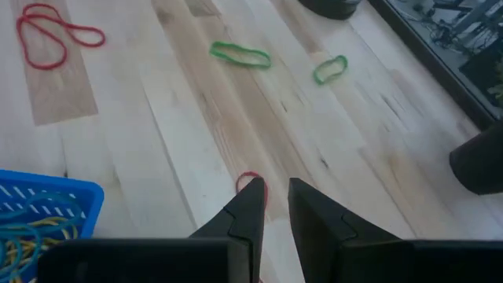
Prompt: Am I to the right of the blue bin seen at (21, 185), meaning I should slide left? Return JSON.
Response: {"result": true}

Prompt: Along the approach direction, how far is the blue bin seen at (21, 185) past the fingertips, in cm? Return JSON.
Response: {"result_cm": 2.6}

